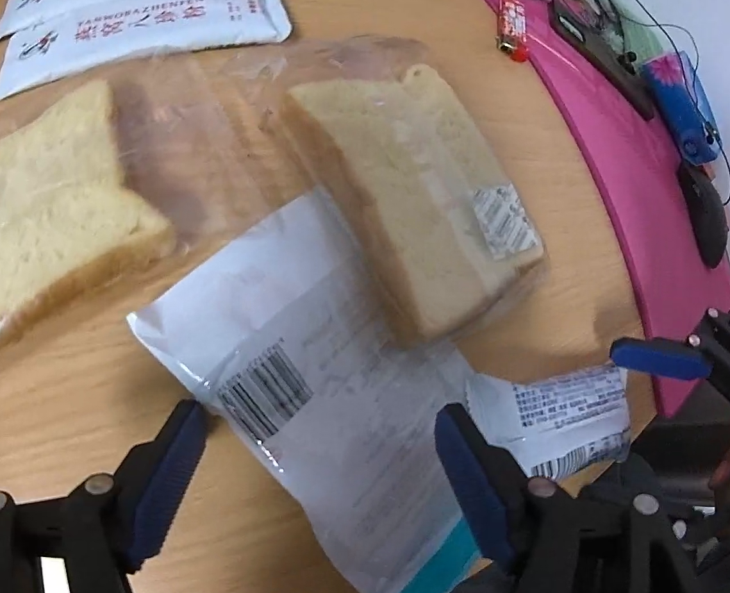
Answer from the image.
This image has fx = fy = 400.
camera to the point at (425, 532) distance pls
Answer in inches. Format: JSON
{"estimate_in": 4.9}
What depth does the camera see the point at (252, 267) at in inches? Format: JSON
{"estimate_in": 5.0}
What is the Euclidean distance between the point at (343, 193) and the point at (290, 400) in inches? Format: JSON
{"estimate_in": 2.9}
